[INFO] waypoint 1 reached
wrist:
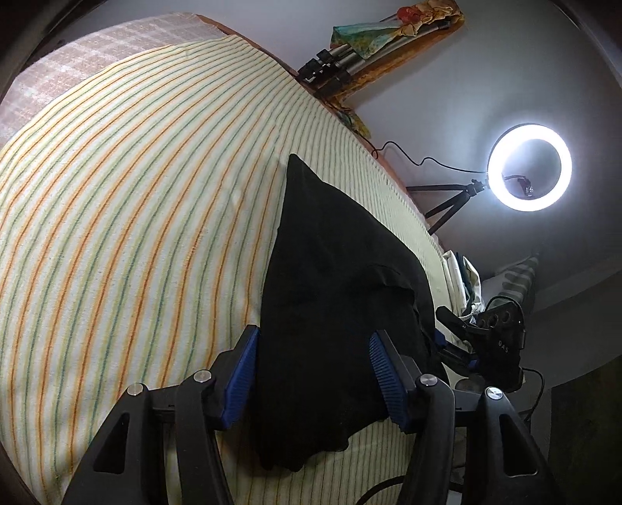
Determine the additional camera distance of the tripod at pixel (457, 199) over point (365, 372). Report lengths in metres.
0.384 metres

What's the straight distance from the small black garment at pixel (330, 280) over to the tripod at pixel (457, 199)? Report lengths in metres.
0.558 metres

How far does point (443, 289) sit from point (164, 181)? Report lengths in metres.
0.543 metres

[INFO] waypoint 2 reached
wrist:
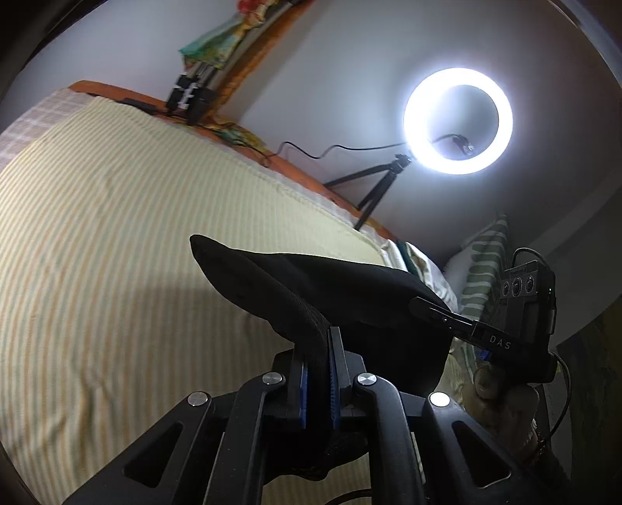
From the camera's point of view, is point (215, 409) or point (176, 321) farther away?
Point (176, 321)

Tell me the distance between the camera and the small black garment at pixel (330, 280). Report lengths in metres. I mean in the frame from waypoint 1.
0.163 metres

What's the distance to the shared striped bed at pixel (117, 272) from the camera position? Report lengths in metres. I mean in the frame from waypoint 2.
0.150 metres

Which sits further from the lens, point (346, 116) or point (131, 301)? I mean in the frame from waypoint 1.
Point (346, 116)

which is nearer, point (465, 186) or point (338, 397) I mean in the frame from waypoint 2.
Point (338, 397)

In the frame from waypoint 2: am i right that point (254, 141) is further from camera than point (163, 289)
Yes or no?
Yes

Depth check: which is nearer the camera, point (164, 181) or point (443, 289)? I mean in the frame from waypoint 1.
Point (164, 181)

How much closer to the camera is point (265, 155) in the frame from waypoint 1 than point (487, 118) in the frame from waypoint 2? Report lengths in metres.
0.178 metres

